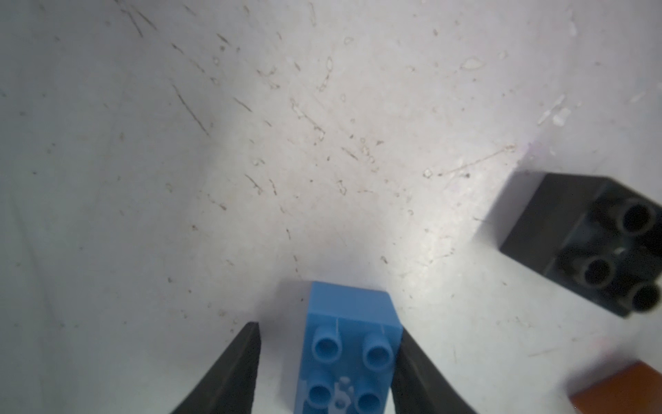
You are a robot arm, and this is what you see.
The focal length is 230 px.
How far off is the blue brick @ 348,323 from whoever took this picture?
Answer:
I'd say 7.7 cm.
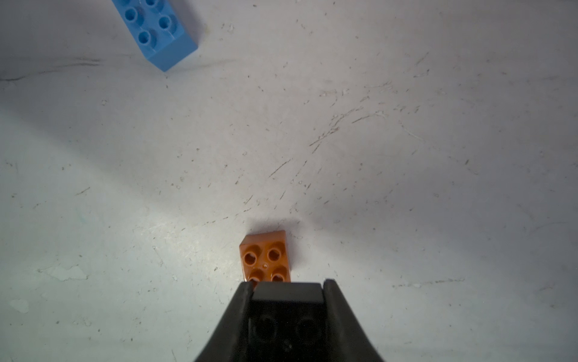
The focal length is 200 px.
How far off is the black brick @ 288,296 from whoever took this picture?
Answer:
I'd say 8.5 cm.
